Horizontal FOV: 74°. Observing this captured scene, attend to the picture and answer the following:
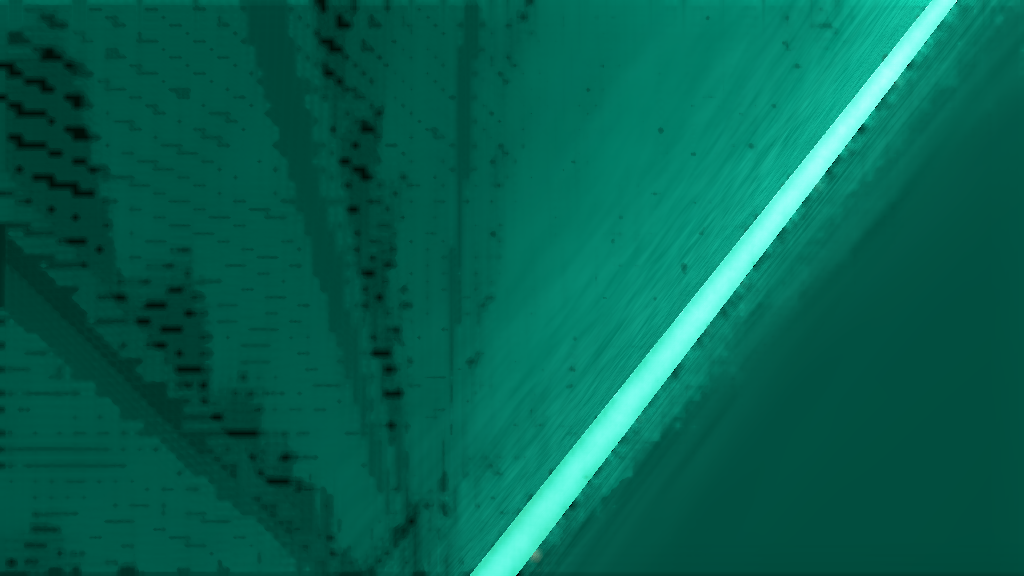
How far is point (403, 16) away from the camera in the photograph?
113 millimetres

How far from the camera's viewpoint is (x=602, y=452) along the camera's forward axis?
168.2 cm

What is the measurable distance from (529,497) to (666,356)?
0.577 m

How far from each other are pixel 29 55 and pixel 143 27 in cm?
1.2

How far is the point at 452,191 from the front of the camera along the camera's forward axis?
0.172 meters

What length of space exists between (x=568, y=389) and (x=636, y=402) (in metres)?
1.091

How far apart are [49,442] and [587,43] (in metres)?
0.150

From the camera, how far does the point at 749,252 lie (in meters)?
2.034

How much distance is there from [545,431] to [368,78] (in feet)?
2.369

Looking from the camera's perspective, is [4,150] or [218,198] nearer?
[4,150]

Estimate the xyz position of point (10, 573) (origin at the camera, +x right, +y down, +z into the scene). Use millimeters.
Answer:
(-90, 51, 121)

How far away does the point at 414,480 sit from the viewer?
0.360 meters

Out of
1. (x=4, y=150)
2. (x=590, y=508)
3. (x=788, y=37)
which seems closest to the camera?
(x=4, y=150)

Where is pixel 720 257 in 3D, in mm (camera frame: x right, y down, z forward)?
(537, -78, 1744)

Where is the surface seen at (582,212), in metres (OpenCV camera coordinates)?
(0.030, -0.033, 0.293)

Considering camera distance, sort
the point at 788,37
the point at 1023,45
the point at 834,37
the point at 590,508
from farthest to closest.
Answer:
the point at 834,37, the point at 788,37, the point at 590,508, the point at 1023,45

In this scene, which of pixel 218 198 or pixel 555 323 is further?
pixel 555 323

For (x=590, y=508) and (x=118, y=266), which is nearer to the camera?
(x=118, y=266)

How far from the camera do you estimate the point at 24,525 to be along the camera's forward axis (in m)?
0.116

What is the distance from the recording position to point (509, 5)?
0.138 meters

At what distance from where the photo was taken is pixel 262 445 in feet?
0.574

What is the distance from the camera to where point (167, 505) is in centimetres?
15.3

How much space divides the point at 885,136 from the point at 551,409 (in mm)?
483
